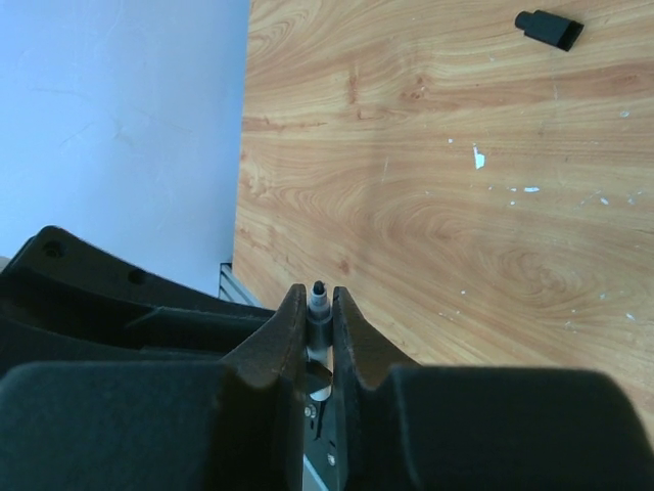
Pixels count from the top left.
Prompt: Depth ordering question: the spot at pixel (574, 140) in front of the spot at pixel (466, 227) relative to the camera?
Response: Yes

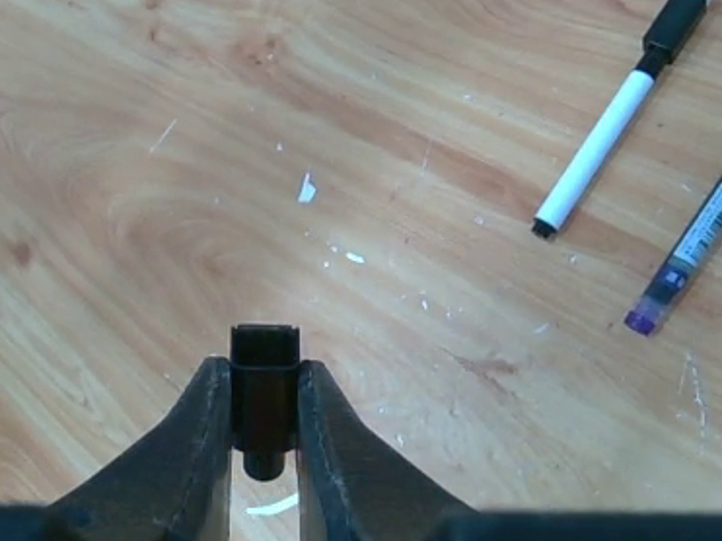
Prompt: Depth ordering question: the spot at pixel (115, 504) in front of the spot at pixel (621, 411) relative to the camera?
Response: Yes

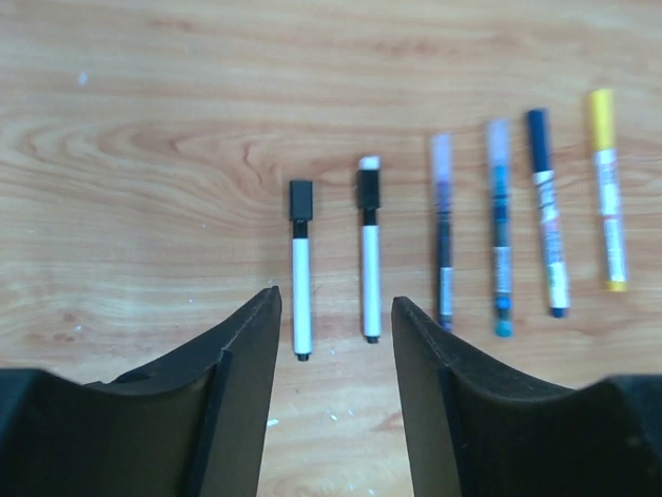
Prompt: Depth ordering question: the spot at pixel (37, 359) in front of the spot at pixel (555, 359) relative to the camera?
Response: Yes

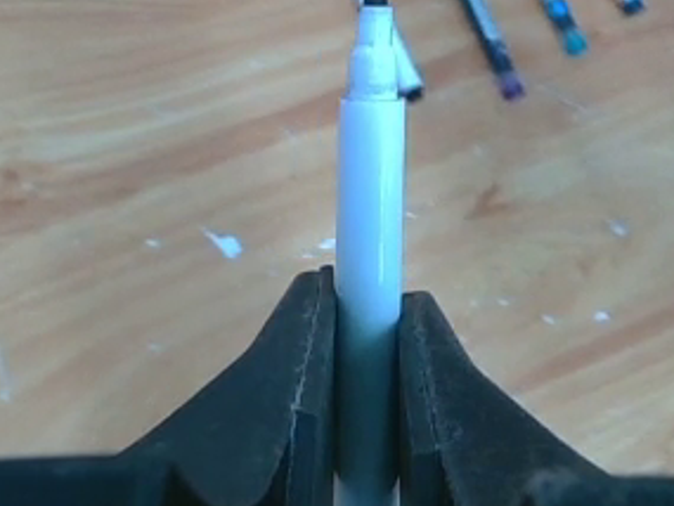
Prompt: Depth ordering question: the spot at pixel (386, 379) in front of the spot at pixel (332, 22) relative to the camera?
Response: Yes

